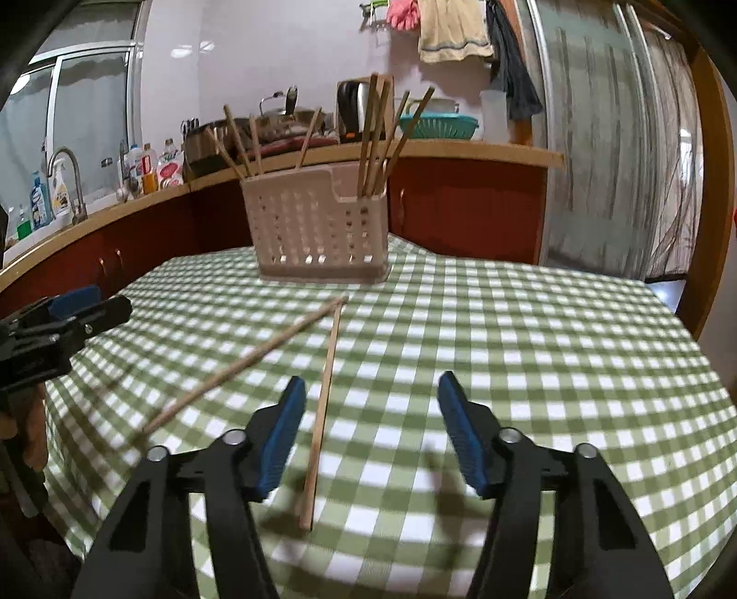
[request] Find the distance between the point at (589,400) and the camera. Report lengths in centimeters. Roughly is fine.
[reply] 16 centimeters
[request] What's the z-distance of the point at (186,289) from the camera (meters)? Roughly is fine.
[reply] 0.39 meters
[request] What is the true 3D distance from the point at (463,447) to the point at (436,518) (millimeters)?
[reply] 67 millimeters
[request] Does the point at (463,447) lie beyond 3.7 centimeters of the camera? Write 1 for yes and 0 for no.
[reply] 1
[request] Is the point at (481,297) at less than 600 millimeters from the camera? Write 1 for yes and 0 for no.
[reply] 1
